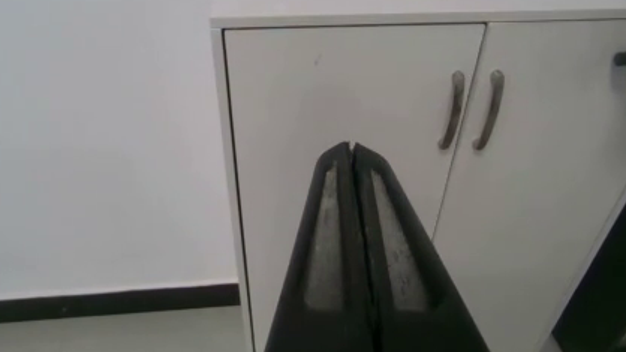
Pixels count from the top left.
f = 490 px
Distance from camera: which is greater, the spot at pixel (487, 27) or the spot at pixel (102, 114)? the spot at pixel (102, 114)
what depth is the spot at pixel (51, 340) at 42.7 inches
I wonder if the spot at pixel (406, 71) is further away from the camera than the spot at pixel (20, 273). no
